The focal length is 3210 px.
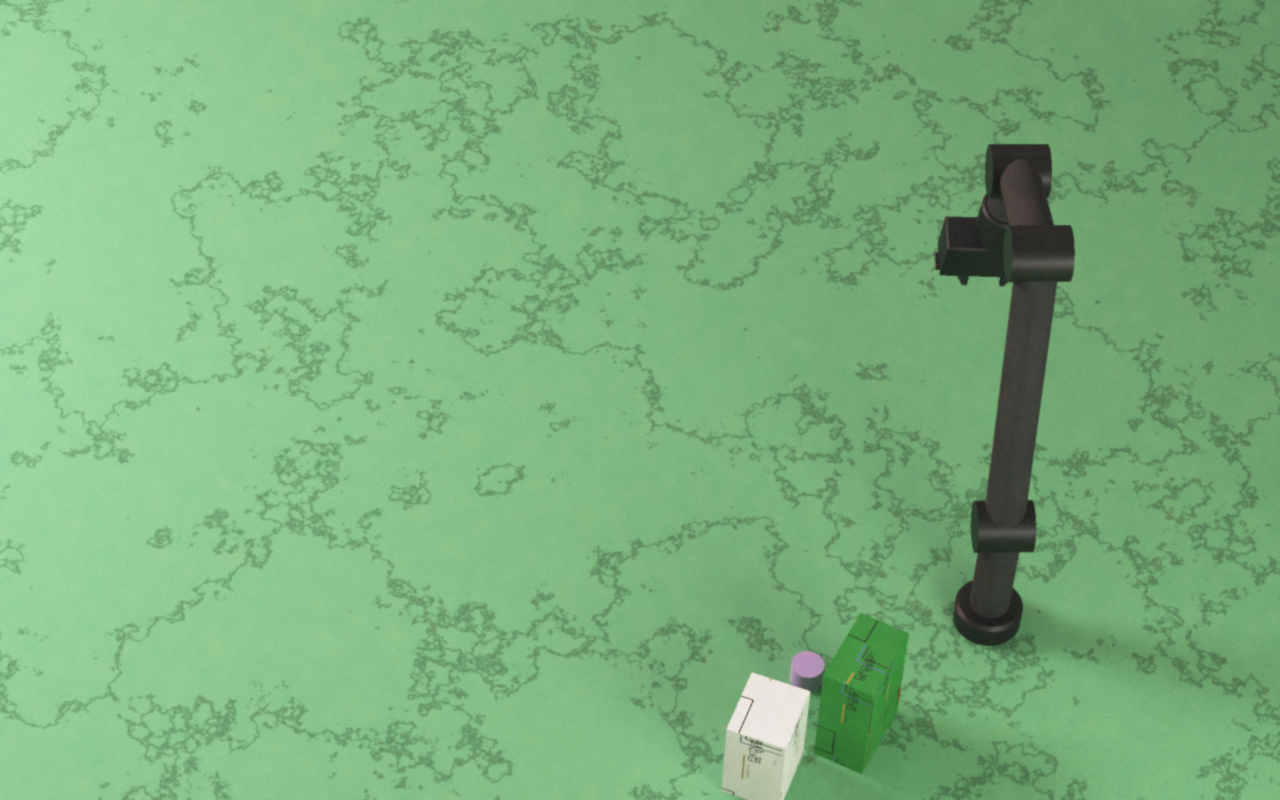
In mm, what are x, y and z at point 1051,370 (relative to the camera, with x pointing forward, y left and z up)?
(3965, -508, 36)

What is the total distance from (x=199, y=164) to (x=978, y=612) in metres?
1.21

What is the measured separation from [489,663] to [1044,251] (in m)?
0.82

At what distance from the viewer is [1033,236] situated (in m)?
3.30

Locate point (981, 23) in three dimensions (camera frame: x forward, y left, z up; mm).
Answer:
(4373, -465, 512)

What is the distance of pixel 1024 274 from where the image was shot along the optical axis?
3.31 metres

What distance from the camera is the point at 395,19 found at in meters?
4.35

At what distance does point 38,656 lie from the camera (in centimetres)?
364.2

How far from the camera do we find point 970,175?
4183mm

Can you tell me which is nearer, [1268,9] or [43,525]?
[43,525]

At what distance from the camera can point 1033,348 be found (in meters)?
3.38

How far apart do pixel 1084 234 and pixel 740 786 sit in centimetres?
98.3

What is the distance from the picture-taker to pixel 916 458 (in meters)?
3.87

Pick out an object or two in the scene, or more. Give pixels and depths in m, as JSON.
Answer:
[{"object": "box", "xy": [765, 739], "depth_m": 3.449}]

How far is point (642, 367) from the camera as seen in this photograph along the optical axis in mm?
3951

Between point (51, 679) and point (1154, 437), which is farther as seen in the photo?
point (1154, 437)

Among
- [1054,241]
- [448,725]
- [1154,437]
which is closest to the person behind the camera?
[1054,241]

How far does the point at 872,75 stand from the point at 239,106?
84.3cm
